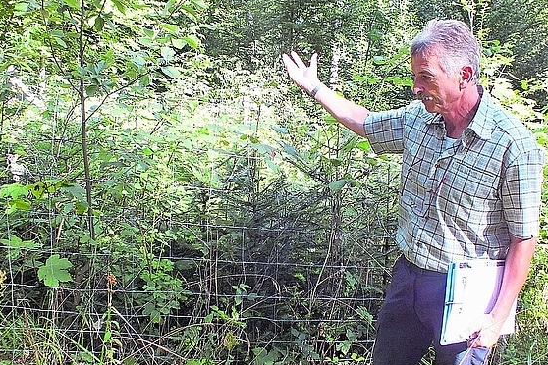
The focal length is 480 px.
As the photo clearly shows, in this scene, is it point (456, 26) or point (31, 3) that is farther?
point (31, 3)

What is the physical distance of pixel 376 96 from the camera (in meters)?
2.83

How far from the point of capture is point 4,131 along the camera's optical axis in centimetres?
271

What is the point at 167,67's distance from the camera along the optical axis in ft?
6.46

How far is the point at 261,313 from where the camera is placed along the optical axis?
2475mm

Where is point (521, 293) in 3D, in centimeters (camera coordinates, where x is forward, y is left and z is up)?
(264, -140, -63)

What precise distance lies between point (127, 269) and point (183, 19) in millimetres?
10739

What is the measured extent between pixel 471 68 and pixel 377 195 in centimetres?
113

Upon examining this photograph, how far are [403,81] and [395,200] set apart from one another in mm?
627

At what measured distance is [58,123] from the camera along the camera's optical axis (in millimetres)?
2756

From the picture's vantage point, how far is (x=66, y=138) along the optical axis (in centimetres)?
263

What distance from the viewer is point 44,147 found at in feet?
8.40

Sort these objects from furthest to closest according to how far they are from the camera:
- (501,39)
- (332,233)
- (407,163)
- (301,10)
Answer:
(301,10) > (501,39) > (332,233) > (407,163)

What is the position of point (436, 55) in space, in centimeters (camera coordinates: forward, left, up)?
(141, -49, 38)

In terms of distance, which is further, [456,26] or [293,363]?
[293,363]

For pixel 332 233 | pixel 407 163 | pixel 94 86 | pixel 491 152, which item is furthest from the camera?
pixel 332 233

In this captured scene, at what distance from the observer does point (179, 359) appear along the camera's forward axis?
7.42ft

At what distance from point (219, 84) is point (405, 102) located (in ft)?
16.2

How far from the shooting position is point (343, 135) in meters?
2.38

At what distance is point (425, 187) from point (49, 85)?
102 inches

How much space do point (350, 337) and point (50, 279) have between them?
1.38 m

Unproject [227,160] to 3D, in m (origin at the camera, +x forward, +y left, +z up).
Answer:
(2.63, 0.26, 0.12)

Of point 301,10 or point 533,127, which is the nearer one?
point 533,127
